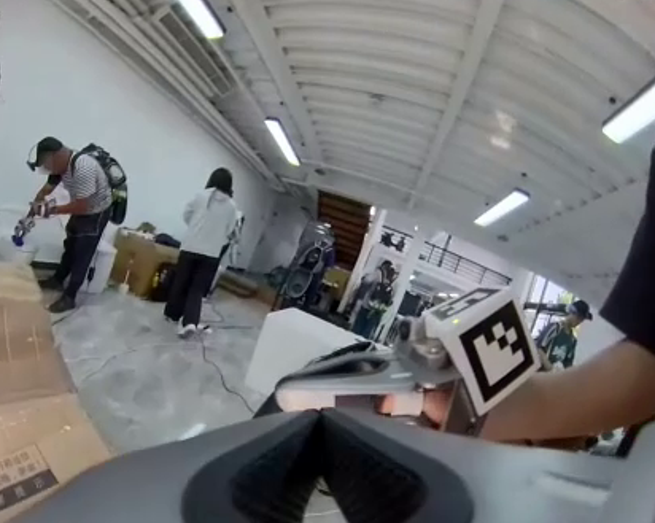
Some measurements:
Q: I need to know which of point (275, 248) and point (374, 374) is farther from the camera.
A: Point (275, 248).
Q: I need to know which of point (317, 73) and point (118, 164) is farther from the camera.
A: Point (317, 73).
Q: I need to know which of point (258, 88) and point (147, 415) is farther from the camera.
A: Point (258, 88).
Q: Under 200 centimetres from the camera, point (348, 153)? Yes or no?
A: No.
